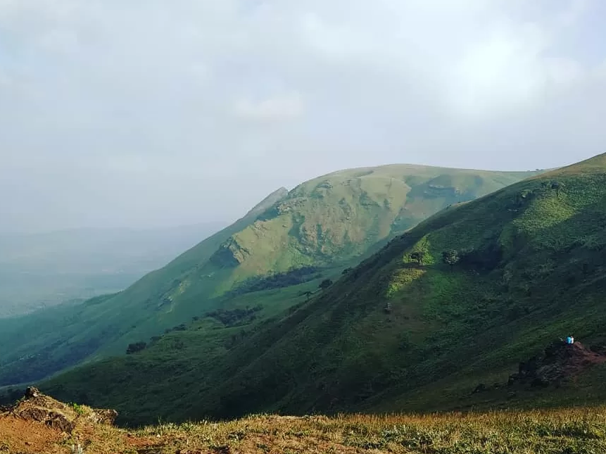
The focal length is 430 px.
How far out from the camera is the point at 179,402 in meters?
62.3

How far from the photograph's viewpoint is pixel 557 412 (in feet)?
61.0

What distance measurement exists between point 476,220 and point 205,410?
53.3 metres

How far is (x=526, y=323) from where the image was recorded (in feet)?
137

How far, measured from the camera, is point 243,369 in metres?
63.6

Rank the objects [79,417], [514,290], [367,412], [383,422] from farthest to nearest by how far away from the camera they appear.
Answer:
[514,290] → [367,412] → [383,422] → [79,417]

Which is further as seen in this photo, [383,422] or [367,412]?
[367,412]

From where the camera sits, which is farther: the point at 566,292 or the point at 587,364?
the point at 566,292

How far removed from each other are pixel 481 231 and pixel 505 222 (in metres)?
3.91

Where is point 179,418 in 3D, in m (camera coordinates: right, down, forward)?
(-16.05, 25.05, 54.85)

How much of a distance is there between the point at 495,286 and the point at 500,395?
112 feet

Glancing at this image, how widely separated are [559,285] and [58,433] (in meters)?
50.3

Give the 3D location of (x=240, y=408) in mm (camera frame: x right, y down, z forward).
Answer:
(-7818, 22803, 52700)

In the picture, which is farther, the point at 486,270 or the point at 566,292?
the point at 486,270

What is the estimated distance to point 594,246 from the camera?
50.8 m

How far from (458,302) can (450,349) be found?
11918 mm

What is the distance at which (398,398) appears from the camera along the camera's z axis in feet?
111

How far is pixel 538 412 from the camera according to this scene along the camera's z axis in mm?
18924

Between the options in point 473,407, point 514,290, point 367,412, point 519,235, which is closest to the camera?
point 473,407

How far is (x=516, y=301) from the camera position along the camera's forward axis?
49308 mm

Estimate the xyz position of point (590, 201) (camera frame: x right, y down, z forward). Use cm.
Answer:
(4248, -361, 6400)

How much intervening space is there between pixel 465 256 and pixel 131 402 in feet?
190

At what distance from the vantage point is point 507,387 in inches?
1011
